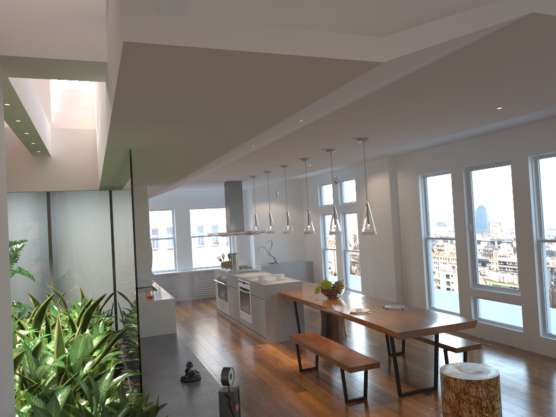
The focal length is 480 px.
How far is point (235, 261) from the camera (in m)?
8.632
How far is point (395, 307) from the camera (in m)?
5.286
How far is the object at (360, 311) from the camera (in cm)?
518.8
